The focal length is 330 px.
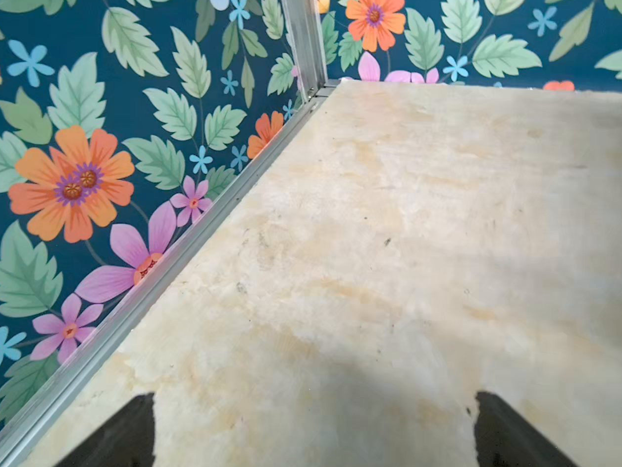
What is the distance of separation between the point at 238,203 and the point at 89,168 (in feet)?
0.457

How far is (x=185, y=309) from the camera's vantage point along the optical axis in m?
0.285

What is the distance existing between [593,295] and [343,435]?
0.185 metres

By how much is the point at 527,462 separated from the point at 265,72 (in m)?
0.463

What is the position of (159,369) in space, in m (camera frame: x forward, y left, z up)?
(0.250, 0.109, -0.092)

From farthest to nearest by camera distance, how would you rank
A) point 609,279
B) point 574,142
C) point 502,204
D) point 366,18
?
point 366,18
point 574,142
point 502,204
point 609,279

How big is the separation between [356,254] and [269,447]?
0.468 feet

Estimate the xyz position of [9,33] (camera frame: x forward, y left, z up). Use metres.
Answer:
(0.236, 0.209, 0.131)

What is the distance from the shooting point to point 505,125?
0.355 m

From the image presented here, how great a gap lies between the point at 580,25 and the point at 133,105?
0.470 metres

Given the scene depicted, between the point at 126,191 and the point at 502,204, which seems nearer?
the point at 502,204

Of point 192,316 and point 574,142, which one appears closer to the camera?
point 192,316

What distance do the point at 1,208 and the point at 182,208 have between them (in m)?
0.153

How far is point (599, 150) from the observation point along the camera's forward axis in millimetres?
300

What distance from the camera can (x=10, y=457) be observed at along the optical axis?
258 mm

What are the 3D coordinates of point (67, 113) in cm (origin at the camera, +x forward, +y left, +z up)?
(27.6, 19.7, 9.1)

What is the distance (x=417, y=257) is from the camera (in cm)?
26.4

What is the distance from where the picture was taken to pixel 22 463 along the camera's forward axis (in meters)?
0.243

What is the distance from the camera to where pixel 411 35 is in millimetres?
422

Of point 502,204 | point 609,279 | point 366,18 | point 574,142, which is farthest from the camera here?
point 366,18

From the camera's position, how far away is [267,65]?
1.466 ft

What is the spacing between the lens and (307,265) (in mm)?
283

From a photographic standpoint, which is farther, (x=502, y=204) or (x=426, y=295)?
(x=502, y=204)
